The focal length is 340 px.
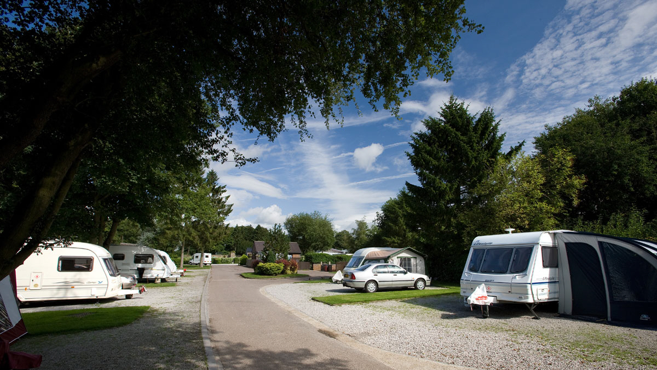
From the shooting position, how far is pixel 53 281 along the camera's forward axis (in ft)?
42.3

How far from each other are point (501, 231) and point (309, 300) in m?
12.8

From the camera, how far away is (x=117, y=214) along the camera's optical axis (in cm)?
1970

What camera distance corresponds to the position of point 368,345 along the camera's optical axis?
23.3 feet

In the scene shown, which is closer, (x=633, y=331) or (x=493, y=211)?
(x=633, y=331)

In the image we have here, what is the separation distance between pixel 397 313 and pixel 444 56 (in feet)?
25.9

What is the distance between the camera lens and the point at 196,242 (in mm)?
46938

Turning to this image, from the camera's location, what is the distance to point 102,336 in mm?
7828

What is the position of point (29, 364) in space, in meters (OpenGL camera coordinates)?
(-4.13, -2.47, -4.73)

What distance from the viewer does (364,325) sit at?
9.00m

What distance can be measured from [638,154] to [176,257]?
4715cm

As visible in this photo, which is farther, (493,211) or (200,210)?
(200,210)

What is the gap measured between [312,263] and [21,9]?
44.1m

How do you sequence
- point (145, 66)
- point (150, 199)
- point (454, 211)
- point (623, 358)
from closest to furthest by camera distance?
point (145, 66), point (623, 358), point (150, 199), point (454, 211)

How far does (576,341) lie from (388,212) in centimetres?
4282

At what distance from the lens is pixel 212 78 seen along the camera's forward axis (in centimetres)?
663

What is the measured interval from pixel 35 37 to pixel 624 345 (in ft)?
38.0

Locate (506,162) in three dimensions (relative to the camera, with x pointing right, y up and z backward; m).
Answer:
(11.61, 1.46, -22.30)

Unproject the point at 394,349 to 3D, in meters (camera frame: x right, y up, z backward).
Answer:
(1.30, -3.25, -6.76)

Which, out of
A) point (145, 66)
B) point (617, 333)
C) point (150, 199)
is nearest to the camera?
point (145, 66)

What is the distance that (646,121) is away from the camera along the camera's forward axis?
27188mm

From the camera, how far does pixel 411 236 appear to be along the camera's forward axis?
33.3m

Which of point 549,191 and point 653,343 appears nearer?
point 653,343
